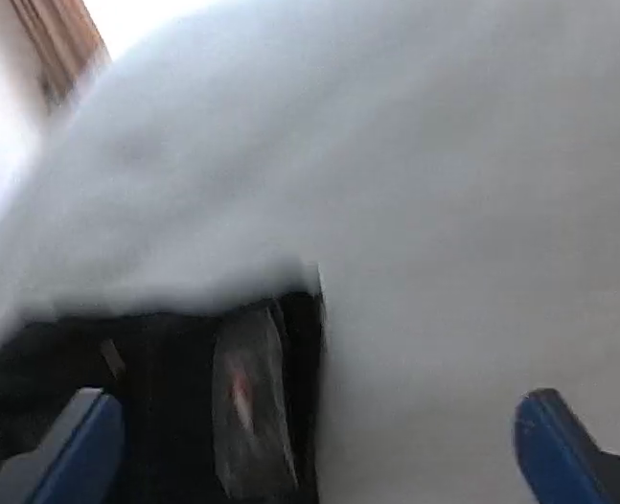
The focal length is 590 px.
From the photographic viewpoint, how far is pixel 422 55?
0.701 meters

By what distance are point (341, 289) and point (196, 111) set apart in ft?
1.506

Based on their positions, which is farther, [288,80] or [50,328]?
[288,80]

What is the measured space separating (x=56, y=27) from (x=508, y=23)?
2.674 meters

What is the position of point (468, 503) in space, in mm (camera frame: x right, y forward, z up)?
(78, 271, -125)

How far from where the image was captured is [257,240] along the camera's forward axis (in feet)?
1.703

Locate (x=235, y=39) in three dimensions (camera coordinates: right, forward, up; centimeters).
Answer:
(-13.2, 100.0, 37.2)

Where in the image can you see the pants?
(172, 482)

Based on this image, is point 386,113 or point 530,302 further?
point 386,113

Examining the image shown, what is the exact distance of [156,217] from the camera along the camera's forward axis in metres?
0.612

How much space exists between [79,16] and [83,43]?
147 mm

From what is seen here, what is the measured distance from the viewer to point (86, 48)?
285.3cm

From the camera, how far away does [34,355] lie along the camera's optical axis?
377 mm

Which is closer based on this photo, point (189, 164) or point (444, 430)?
point (444, 430)

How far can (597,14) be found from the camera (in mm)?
638

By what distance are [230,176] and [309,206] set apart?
12.8 cm

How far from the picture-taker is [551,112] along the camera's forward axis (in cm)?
51.5

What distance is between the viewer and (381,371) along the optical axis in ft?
1.182
